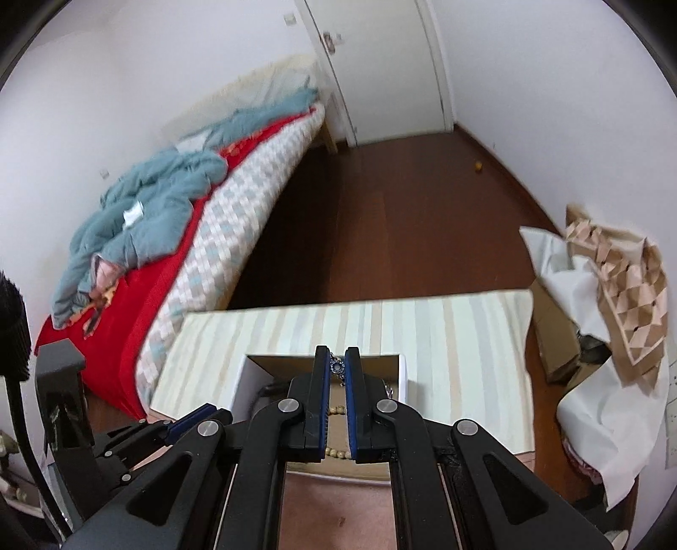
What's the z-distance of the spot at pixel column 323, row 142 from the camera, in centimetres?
202.2

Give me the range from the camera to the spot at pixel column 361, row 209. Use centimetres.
131.7

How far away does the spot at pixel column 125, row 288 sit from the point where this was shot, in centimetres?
55.6

